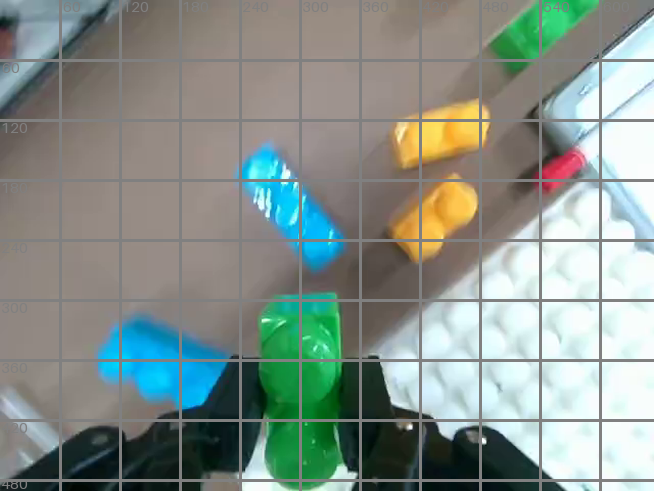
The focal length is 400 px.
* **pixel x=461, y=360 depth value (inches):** 12.3
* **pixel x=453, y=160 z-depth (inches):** 12.9
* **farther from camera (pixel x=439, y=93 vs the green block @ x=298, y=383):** pixel x=439, y=93
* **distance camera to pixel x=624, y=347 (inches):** 12.4
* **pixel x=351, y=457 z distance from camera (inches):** 4.4
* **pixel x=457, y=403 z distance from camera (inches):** 12.7
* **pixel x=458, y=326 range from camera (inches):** 12.1
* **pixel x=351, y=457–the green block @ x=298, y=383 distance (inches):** 1.0
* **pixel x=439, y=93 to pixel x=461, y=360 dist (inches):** 8.5
